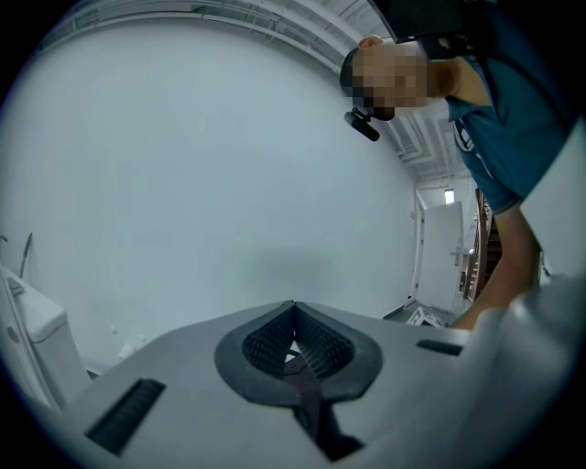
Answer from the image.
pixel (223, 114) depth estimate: 0.480 metres.
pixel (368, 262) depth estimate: 1.028 metres.
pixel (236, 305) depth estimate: 0.549 metres.
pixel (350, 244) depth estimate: 0.902 metres.
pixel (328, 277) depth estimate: 0.804 metres.
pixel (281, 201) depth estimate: 0.649 metres.
